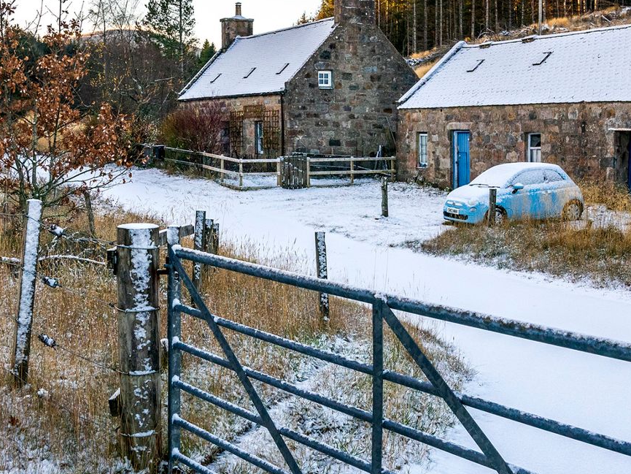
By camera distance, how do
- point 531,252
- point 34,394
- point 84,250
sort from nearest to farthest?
point 34,394 → point 84,250 → point 531,252

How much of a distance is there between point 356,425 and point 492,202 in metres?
11.1

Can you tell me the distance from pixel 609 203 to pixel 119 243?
1770 centimetres

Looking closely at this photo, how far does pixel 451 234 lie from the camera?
15949 millimetres

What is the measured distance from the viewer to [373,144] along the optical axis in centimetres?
3199

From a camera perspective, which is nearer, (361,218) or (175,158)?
(361,218)

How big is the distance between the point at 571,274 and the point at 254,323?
7088 mm

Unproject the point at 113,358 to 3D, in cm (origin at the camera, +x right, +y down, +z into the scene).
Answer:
(-168, 100, 622)

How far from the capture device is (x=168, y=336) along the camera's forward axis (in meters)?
4.51

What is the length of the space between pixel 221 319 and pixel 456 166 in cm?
2297

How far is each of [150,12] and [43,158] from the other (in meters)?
62.4

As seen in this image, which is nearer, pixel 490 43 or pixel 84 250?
pixel 84 250

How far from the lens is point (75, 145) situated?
10.2 m

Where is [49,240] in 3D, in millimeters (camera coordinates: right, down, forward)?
(-3700, 45, 10338)

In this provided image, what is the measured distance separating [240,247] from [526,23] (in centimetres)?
5966

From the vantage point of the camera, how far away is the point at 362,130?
104 ft

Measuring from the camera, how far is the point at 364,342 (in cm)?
842

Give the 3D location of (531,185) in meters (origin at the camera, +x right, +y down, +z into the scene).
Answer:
(4.96, -1.21, 17.37)

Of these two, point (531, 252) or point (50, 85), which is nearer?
point (50, 85)

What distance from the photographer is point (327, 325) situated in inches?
332

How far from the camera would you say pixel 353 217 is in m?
19.7

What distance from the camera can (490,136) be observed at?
2454 cm

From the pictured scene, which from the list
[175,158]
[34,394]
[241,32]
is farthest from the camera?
[241,32]
